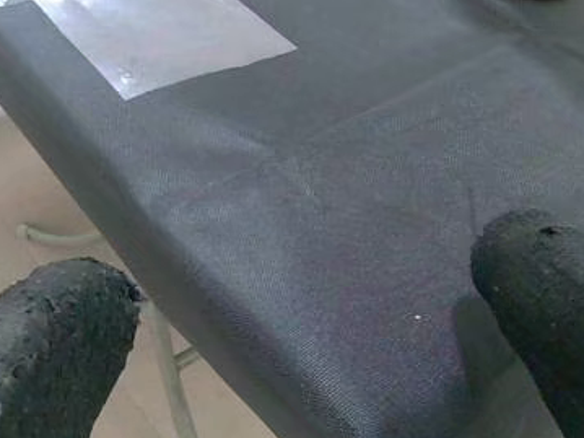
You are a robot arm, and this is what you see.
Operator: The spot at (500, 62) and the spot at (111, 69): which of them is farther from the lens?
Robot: The spot at (500, 62).
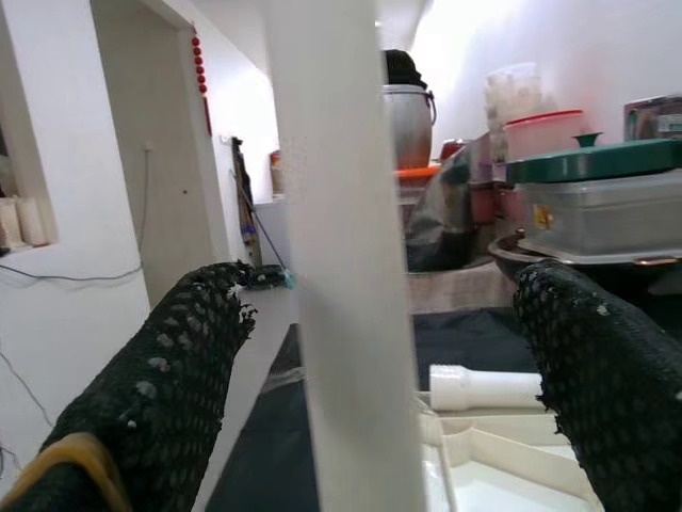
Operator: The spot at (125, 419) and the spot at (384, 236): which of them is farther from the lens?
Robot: The spot at (384, 236).
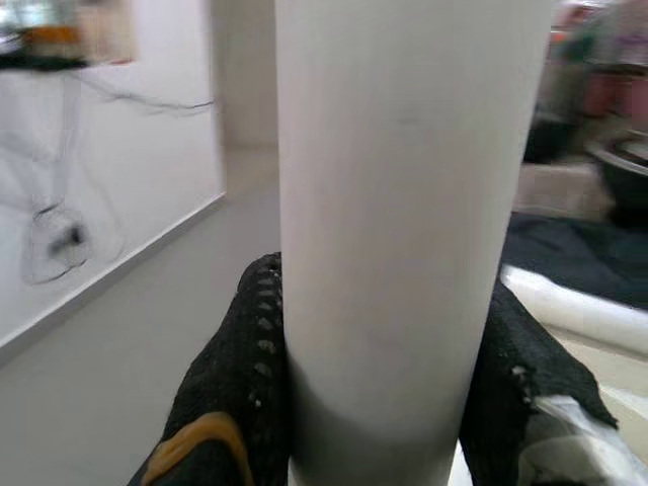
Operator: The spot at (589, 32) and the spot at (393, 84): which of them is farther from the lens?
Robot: The spot at (589, 32).
